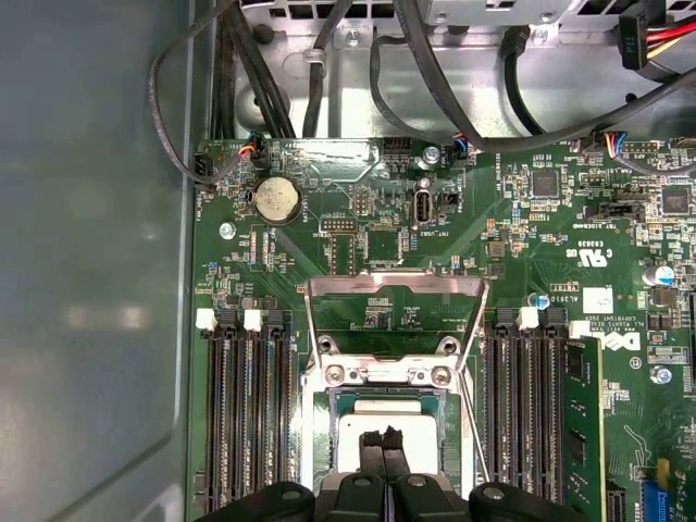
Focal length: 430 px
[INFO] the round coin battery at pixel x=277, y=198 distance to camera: 19.5 centimetres.
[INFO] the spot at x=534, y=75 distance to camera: 21.2 centimetres.
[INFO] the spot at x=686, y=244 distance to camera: 19.1 centimetres.
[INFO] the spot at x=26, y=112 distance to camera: 10.6 centimetres.
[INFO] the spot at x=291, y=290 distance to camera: 19.8 centimetres.
